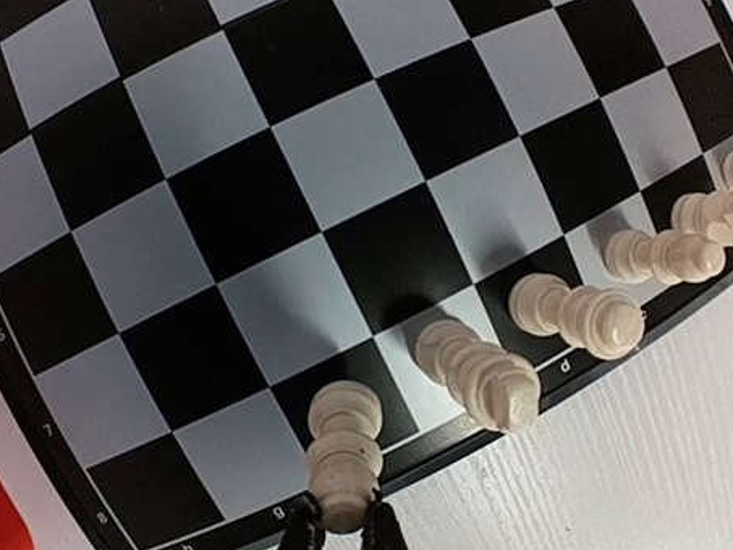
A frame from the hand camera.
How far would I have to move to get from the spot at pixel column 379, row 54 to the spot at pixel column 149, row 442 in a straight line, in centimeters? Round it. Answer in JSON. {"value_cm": 13}
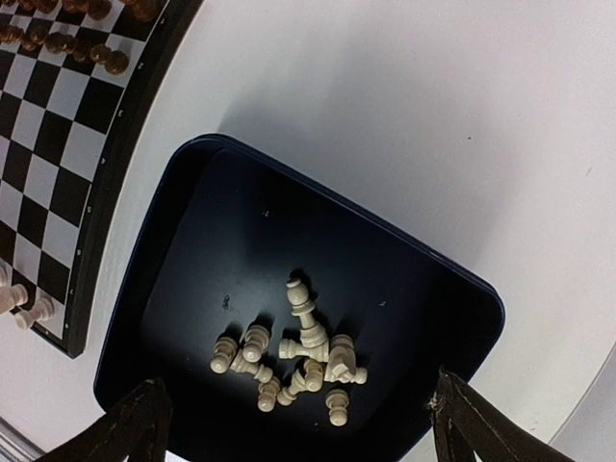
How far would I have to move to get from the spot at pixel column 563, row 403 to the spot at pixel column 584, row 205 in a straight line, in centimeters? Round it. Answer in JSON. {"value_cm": 19}
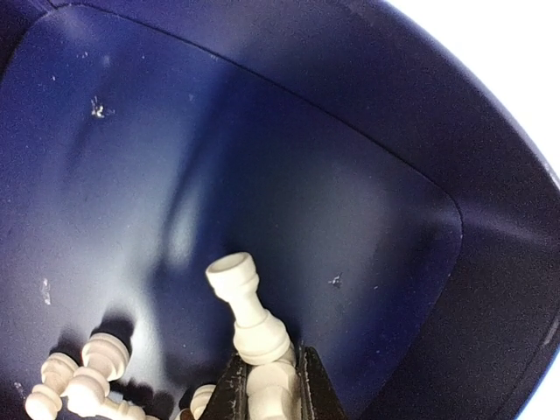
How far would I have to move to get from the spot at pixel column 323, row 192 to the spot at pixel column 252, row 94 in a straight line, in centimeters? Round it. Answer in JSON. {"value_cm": 4}
